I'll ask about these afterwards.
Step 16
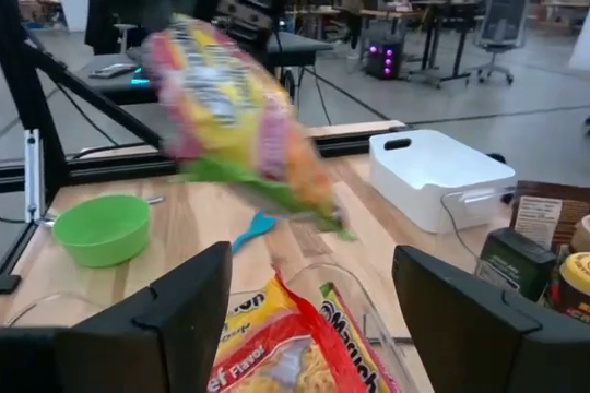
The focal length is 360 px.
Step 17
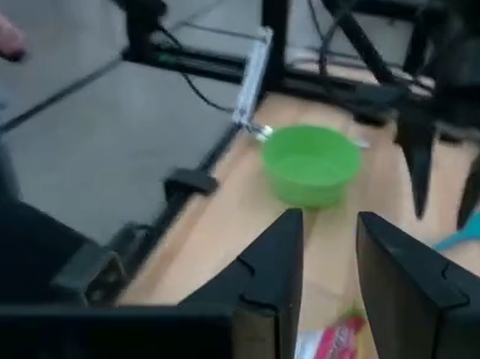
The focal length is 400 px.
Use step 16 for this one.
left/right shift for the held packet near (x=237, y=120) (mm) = left 30
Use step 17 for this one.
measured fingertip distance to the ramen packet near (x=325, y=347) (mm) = 154
